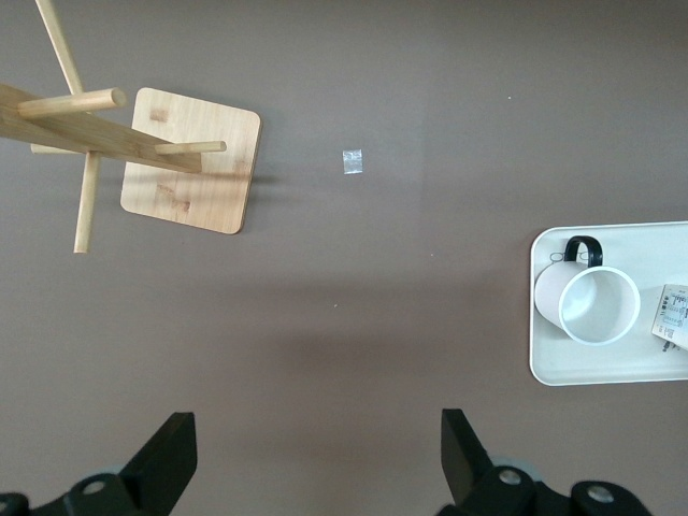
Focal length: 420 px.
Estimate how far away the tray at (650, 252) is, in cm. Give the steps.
Real size ≈ 21.7 cm
Edges: (608, 226), (608, 382)
Apparent size = 382 - 226 = 156 px
Distance from the camera = focal length * real size / apparent size = 420 * 21.7 / 156 = 58.4 cm
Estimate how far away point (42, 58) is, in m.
0.52
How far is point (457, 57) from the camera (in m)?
0.52
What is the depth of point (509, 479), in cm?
10.2
